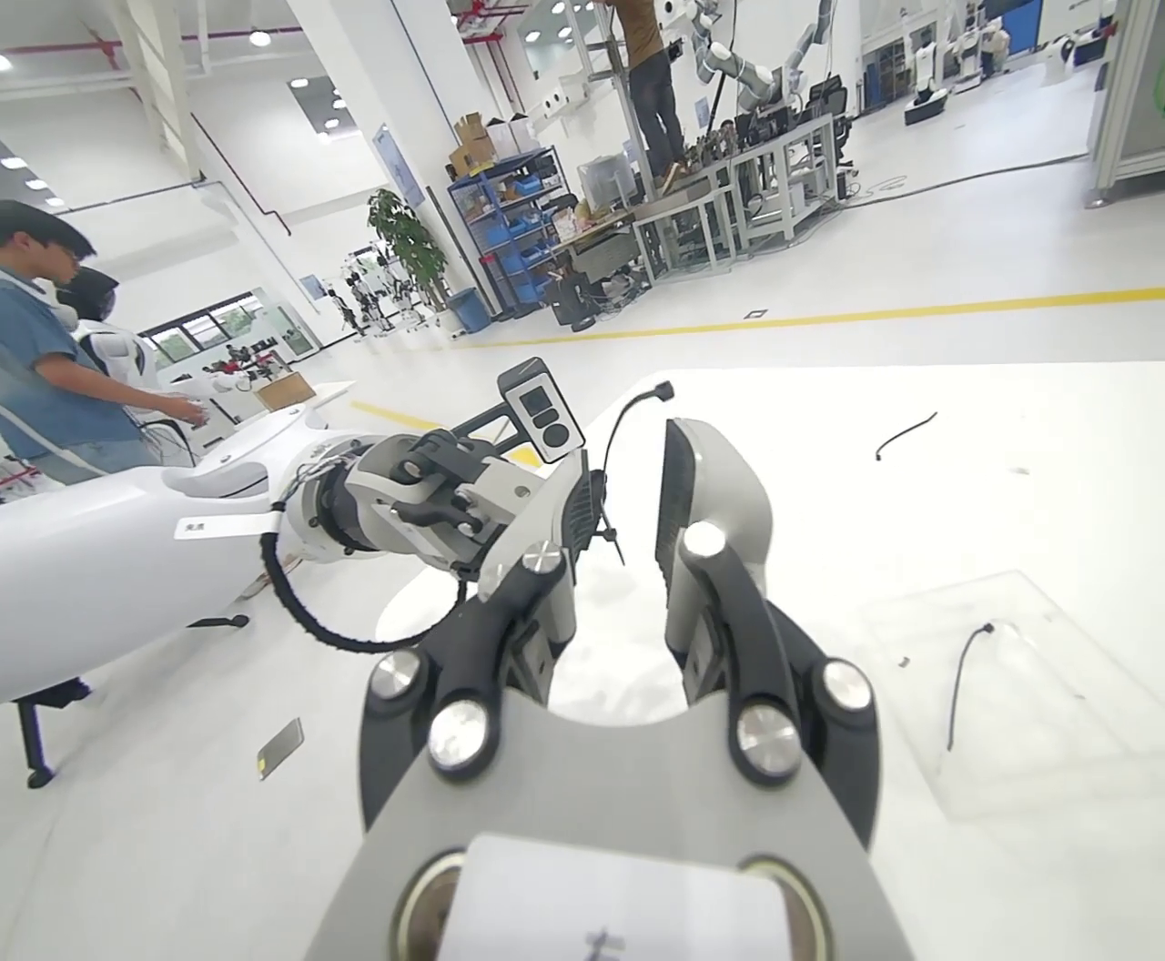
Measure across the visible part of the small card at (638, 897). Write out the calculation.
True span ≈ 3.5 cm
Edges: (454, 897), (782, 897)
Apparent span = 782 - 454 = 328 px
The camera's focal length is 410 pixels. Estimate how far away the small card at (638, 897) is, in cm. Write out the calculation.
Distance = focal length * true span / apparent span = 410 * 3.5 / 328 = 4.4 cm
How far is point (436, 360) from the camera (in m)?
4.664
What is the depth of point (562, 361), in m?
3.217
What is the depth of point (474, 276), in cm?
478.5
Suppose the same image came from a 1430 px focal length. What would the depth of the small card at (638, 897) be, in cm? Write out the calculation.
Distance = focal length * true span / apparent span = 1430 * 3.5 / 328 = 15.3 cm
